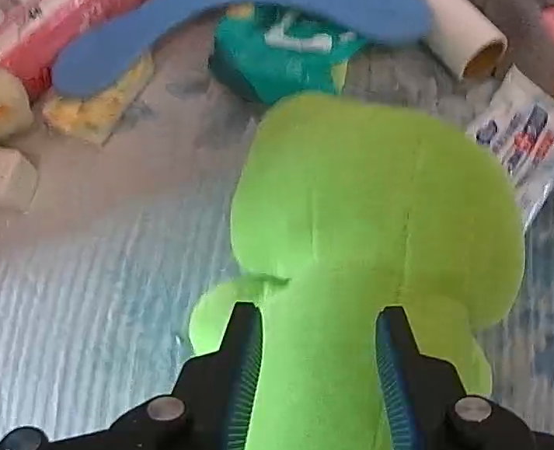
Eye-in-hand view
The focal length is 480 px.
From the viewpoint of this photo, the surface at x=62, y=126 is 29.9 centimeters away.
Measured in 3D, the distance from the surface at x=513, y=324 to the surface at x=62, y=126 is 31.3 centimeters.
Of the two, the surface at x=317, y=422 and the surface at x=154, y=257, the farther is the surface at x=154, y=257.
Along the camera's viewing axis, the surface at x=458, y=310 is 16.7 centimeters out.
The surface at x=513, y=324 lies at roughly 24.8 centimeters from the camera.
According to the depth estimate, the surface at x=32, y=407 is 23.9 centimeters from the camera.
